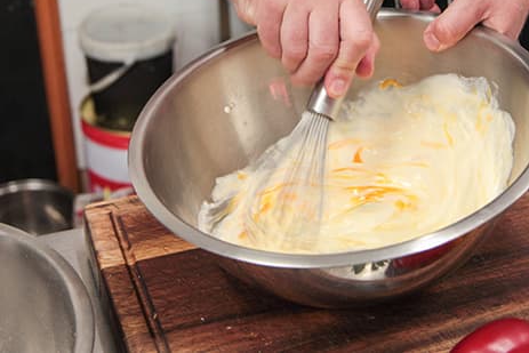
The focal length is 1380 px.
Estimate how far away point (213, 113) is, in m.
1.300
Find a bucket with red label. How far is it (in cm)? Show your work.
Pixel: (104, 153)
Opposite edges: (88, 96), (114, 191)
Apparent size = √((114 - 88)² + (191 - 96)²) = 98 px
Real size ≈ 15.5 cm
Distance from the camera = focal length · real size / apparent size = 1380 · 15.5 / 98 = 218.3 cm
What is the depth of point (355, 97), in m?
1.370
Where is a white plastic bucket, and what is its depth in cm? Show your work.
Pixel: (125, 61)
Opposite edges: (115, 129), (133, 5)
Apparent size = √((133 - 115)² + (129 - 5)²) = 125 px
Real size ≈ 20.1 cm
Distance from the camera = focal length · real size / apparent size = 1380 · 20.1 / 125 = 221.9 cm
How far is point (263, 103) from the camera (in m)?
1.334
